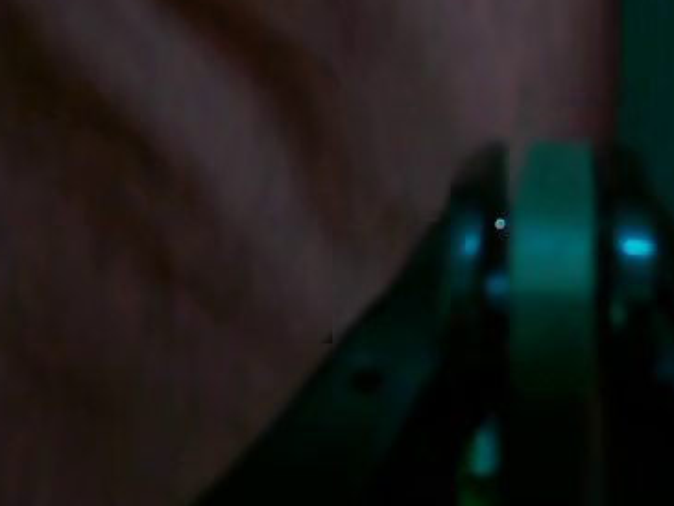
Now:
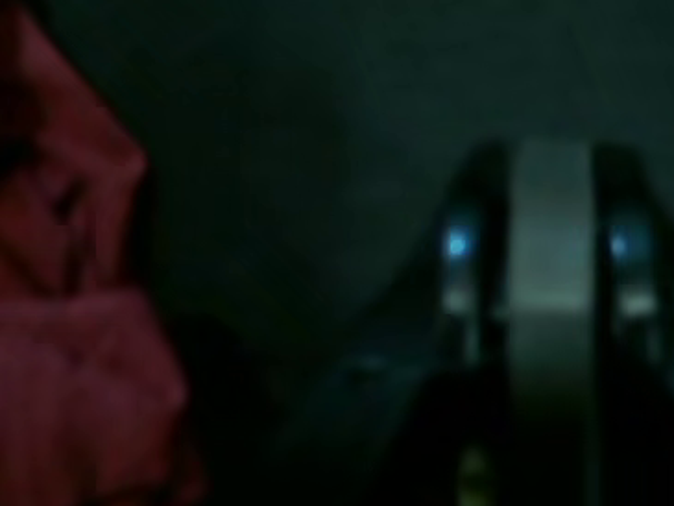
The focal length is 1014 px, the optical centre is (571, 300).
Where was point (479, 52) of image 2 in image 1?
out of view
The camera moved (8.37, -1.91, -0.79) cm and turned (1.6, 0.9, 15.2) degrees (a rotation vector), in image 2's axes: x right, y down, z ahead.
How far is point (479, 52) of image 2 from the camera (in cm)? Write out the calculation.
Same point in image 1: out of view, so can't triangulate
Estimated depth: about 18.8 cm
